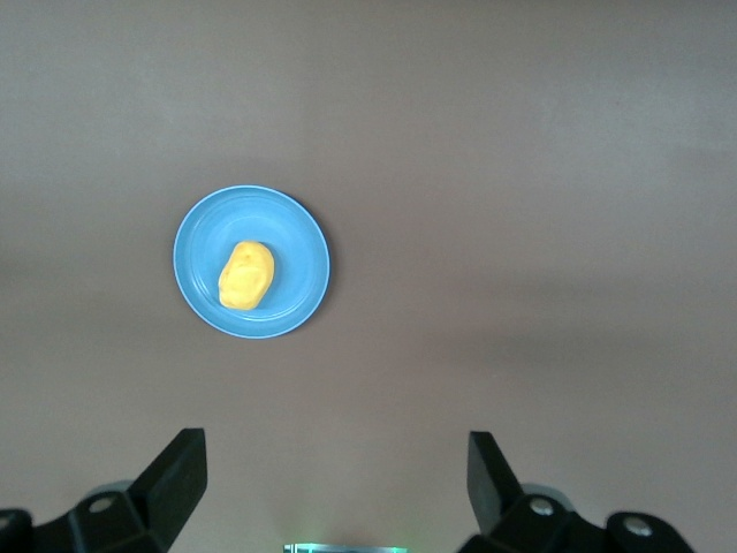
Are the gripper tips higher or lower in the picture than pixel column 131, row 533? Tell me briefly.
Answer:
In the picture, the gripper tips appear higher than pixel column 131, row 533.
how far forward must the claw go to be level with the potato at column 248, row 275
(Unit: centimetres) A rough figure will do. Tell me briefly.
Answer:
Something like 39 centimeters.
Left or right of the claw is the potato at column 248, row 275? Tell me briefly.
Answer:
left
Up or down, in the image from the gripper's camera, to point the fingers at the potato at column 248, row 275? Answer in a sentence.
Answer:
Shift up, then it points at the potato at column 248, row 275.
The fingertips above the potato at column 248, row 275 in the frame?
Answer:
No.
